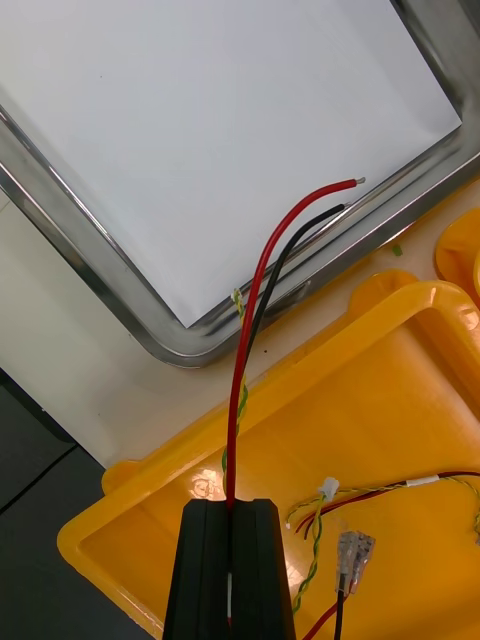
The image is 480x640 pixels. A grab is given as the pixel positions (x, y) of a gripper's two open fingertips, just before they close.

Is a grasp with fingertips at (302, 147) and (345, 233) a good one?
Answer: Yes

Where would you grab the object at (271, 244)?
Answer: [[294, 177], [319, 220]]

